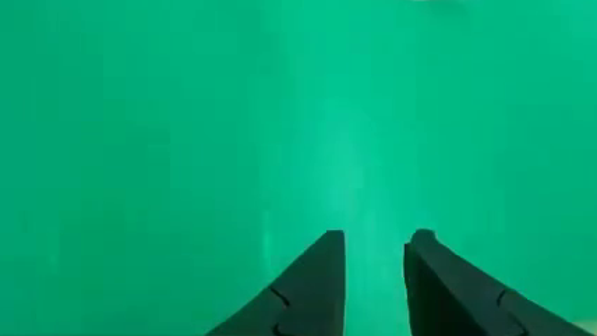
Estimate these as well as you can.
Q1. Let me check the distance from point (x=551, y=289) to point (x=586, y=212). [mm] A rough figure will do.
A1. 55

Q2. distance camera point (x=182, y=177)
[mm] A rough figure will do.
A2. 268

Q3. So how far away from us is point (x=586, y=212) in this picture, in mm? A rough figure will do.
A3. 264

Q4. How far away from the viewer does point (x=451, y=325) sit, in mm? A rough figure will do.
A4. 74

